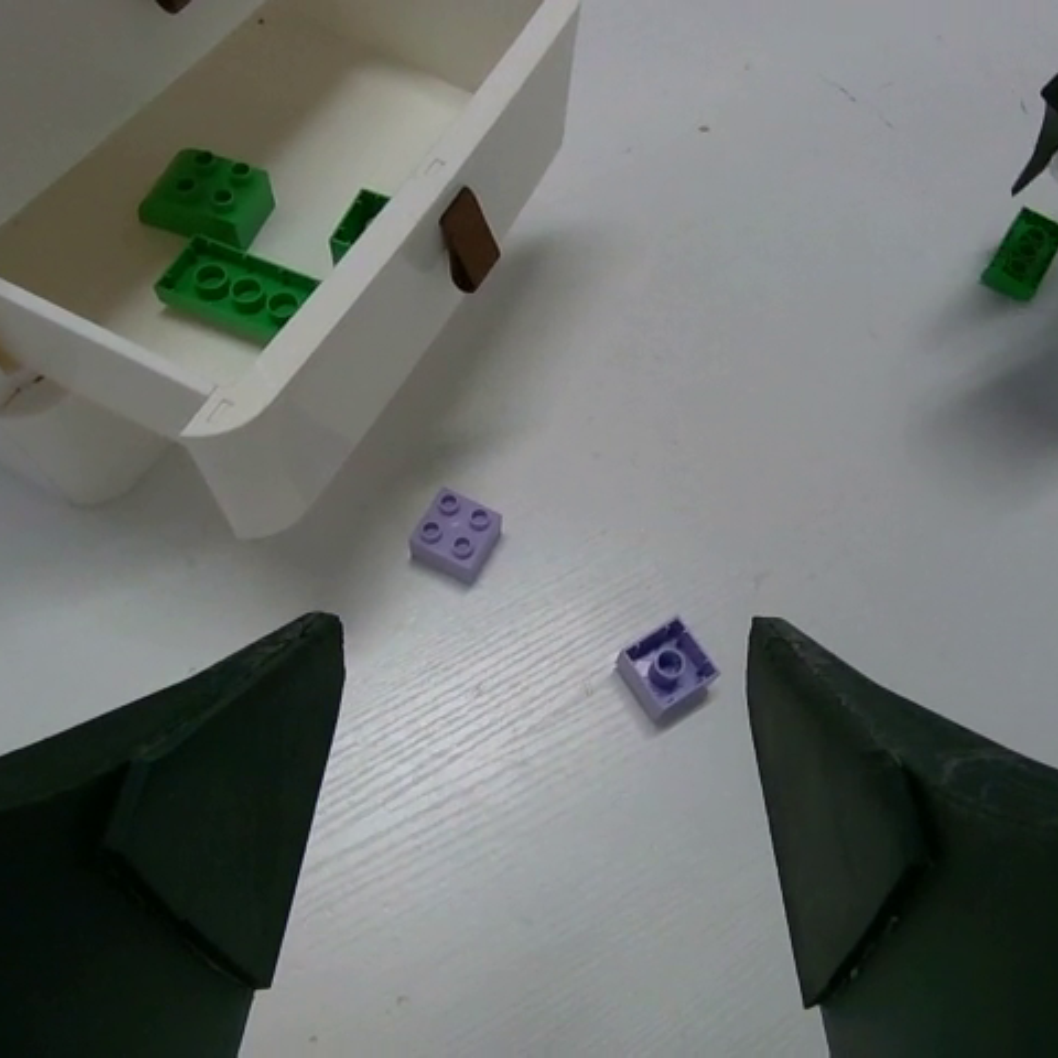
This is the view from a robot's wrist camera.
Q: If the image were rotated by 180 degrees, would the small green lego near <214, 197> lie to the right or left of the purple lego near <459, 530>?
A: right
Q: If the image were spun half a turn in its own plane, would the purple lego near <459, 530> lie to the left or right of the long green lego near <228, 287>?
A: left
